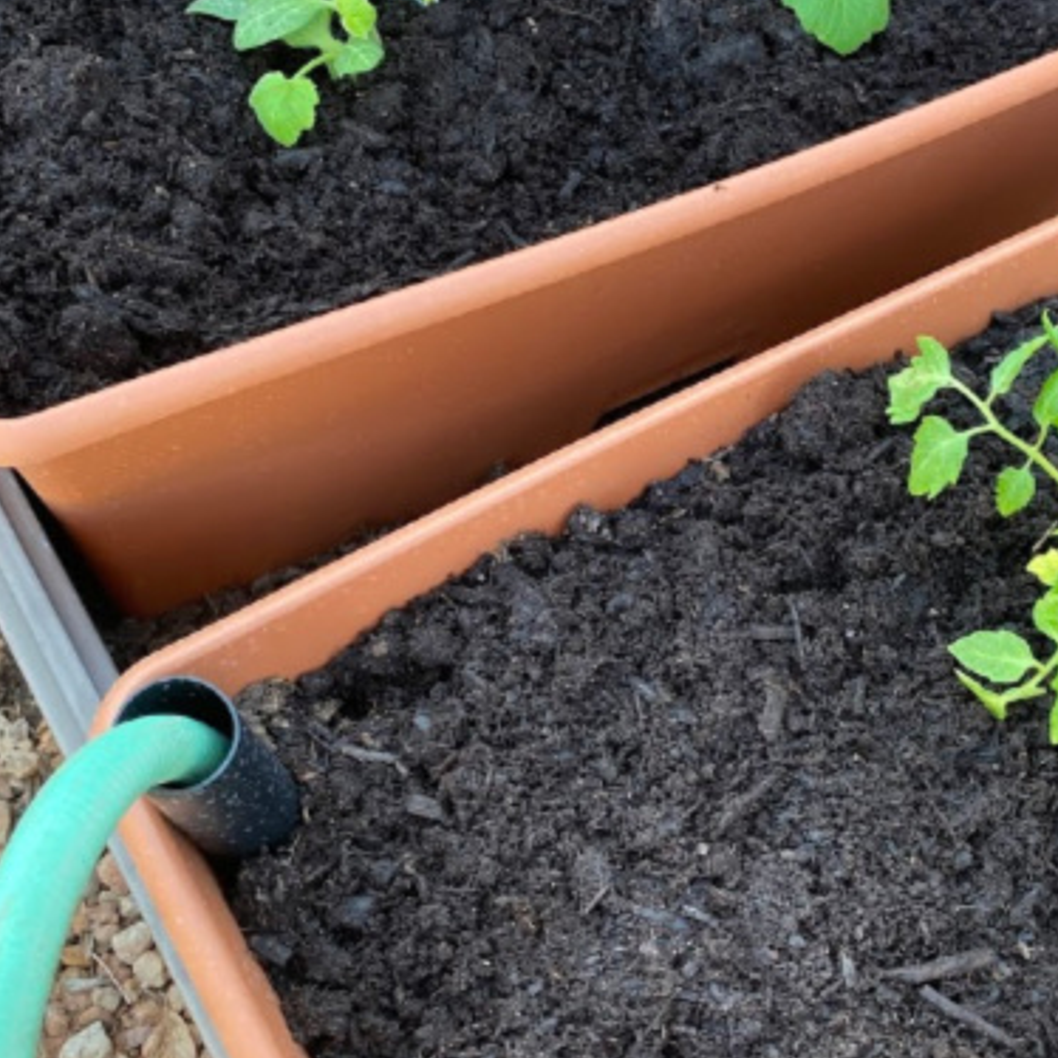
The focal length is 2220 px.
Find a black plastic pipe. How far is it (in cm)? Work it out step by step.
Location: (236, 782)
Edges: (162, 680), (270, 847)
Span in the image = √((270 - 162)² + (847 - 680)²) = 199 px
Real span ≈ 7.2 cm
Depth = focal length × real span / span in the image = 2220 × 7.2 / 199 = 80.3 cm
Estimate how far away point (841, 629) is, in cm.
93.7
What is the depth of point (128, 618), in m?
1.091
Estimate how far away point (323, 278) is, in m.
1.020
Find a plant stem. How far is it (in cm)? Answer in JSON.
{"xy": [1011, 437], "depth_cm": 90.9}
